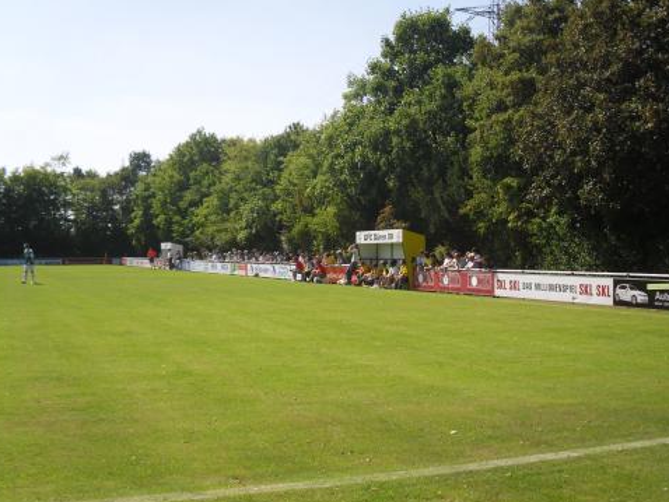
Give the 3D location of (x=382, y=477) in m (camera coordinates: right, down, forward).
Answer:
(0.42, 1.98, 6.80)

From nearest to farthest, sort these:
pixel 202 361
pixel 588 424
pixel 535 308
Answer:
1. pixel 588 424
2. pixel 202 361
3. pixel 535 308

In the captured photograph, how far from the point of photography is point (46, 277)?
5228 cm

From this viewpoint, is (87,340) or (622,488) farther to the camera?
(87,340)

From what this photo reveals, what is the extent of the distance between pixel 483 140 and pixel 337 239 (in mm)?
24174

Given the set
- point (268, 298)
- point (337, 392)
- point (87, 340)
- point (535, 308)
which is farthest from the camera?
point (268, 298)

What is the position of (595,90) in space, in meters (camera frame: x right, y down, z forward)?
(9.71, -5.99, 28.66)

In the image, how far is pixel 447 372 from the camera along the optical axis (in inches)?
487

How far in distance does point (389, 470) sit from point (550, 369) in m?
6.25

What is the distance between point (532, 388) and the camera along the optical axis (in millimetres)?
10944

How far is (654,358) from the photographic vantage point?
13636 mm

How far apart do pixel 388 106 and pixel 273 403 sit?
46472 millimetres

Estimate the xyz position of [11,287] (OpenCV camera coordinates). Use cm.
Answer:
(-1567, 177, 3836)

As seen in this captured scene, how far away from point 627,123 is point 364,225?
3276 cm

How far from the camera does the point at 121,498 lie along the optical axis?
20.6 ft

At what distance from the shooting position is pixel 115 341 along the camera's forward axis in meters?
16.3

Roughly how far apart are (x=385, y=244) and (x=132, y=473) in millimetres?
35279

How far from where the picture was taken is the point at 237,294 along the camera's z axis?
108 feet

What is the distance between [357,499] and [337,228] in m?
56.3

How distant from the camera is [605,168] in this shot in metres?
28.0

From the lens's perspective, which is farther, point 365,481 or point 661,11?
point 661,11

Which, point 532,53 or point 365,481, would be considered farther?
point 532,53

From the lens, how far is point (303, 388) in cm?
1108
